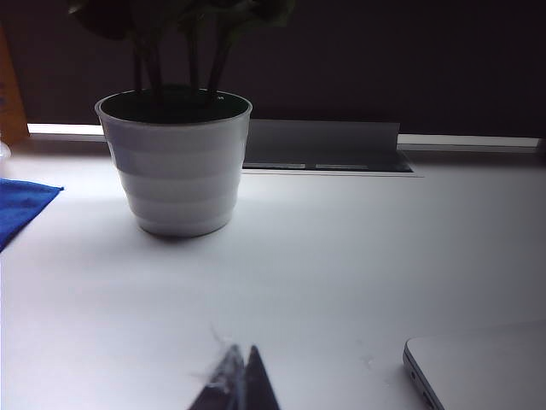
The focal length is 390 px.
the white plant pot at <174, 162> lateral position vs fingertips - Left: 9.6 centimeters.
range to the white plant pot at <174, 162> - 37.6 centimeters.
